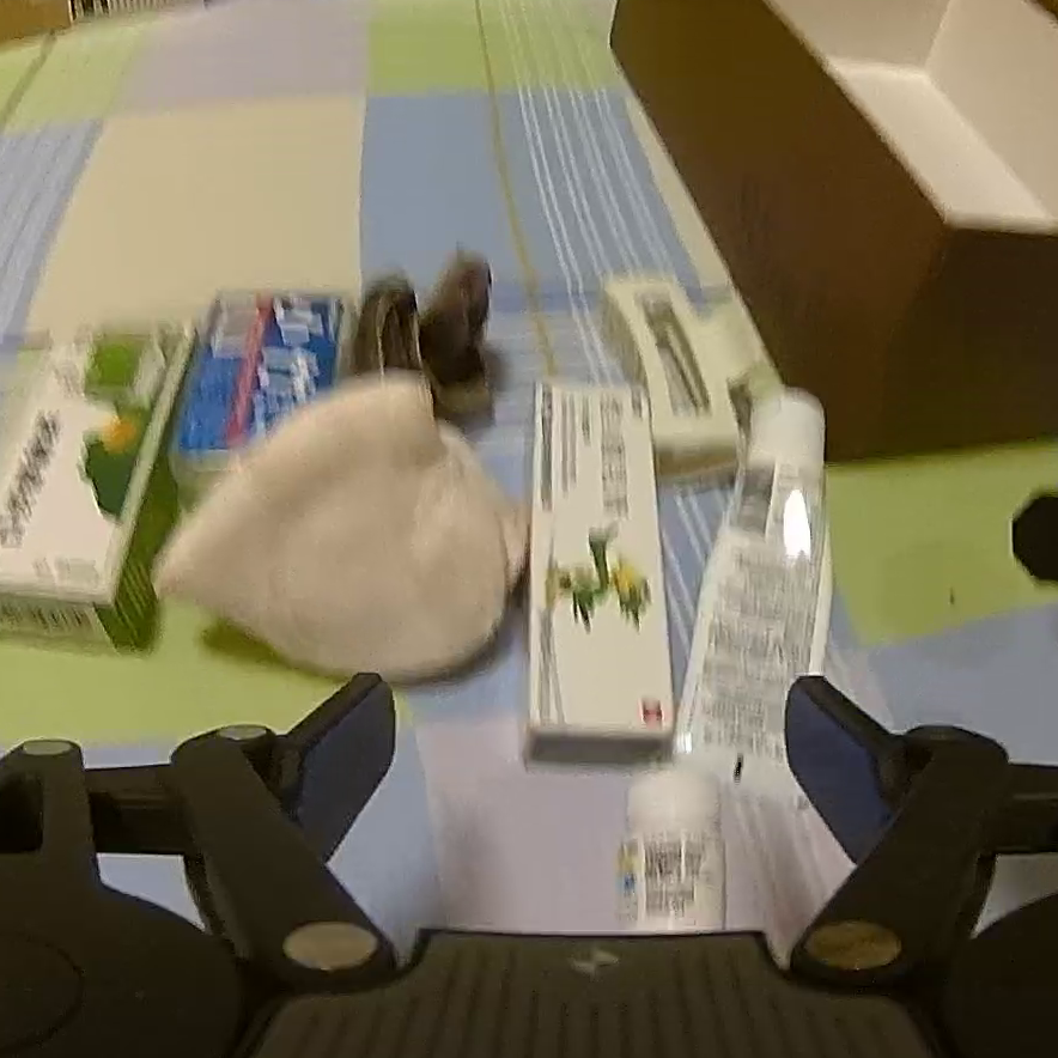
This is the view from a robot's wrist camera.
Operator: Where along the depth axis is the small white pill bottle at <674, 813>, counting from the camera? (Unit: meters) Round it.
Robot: 0.22 meters, roughly.
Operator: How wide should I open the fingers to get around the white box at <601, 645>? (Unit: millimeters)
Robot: Around 39 millimeters, I'd say.
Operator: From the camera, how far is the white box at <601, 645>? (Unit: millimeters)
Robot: It's 241 millimeters away.
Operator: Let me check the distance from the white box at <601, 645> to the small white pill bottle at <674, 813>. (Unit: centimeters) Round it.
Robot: Around 5 centimeters, point to point.
